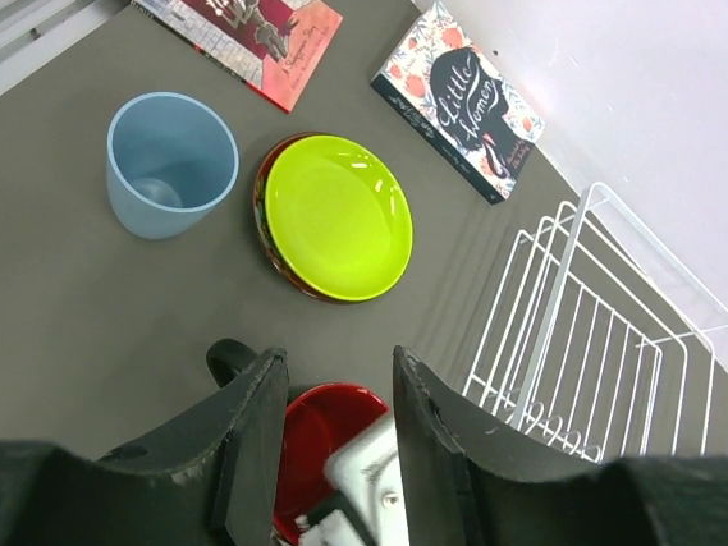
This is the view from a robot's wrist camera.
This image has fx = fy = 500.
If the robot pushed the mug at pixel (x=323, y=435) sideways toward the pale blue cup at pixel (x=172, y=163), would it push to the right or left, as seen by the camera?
Left.
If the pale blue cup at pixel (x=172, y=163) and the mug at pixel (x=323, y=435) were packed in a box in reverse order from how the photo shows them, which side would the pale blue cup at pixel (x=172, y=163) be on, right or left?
Right.
